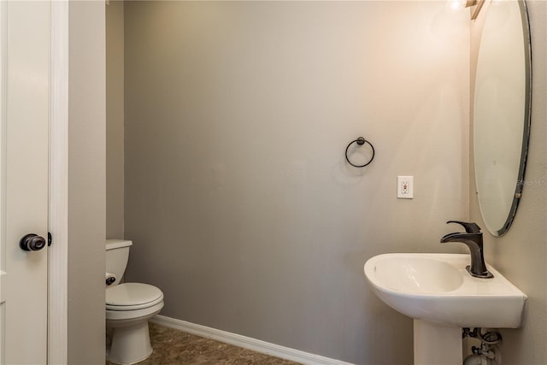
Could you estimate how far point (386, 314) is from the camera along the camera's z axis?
1573 millimetres

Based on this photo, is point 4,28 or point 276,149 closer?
point 4,28

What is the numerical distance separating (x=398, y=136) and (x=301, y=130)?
56 centimetres

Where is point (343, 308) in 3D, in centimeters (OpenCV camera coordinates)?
(41, 74, 167)

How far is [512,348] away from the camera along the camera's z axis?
0.96m

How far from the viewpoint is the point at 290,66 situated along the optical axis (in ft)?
5.86

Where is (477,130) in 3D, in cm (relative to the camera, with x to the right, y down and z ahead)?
(95, -24, 131)

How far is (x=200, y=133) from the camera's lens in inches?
81.5

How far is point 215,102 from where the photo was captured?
2.02m

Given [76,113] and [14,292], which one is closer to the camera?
[14,292]

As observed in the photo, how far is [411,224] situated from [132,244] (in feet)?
6.84

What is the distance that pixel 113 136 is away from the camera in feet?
7.57

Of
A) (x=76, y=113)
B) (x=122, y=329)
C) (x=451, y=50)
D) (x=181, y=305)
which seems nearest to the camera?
(x=76, y=113)

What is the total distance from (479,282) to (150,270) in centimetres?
216

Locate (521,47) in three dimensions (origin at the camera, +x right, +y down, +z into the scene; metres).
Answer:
(0.83, -0.45, 0.94)

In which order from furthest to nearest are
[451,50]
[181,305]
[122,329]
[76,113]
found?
1. [181,305]
2. [122,329]
3. [451,50]
4. [76,113]

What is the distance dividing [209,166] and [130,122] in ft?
2.87

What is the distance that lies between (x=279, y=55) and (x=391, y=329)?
1.76 metres

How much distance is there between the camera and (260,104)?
1.87m

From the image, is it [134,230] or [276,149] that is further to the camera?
[134,230]

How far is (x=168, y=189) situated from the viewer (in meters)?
2.18

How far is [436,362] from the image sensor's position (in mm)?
1084

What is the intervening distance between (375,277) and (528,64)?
35.1 inches
